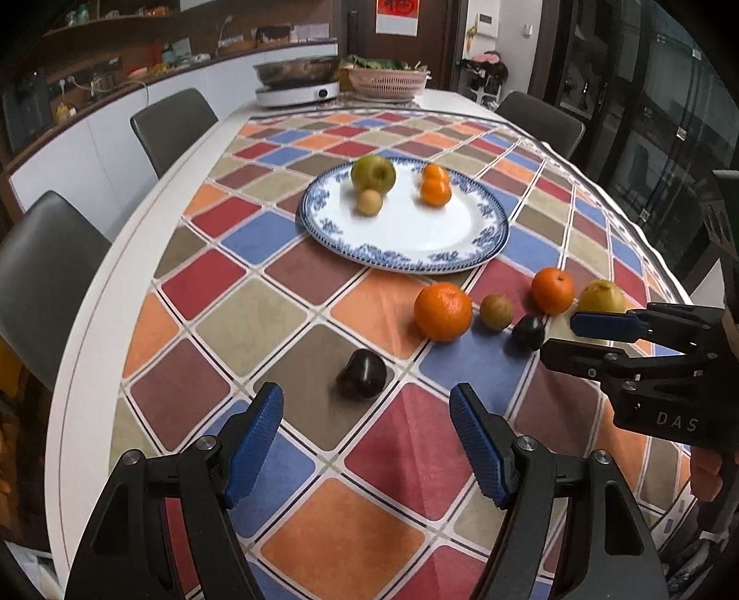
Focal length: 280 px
<question>Please verify whether the lens is less than 15 centimetres from the blue-rimmed white plate at pixel (x=402, y=263).</question>
<answer>No</answer>
<question>Can you tell me which is farther away, the small tan fruit at pixel (x=369, y=202) or the pan at pixel (x=298, y=83)?</question>
<answer>The pan</answer>
<question>How far away does the green apple at pixel (x=373, y=173) sit from the point where this was shot? Give it in cm. Say it as you would aloud.</question>
<answer>Twenty-seven centimetres</answer>
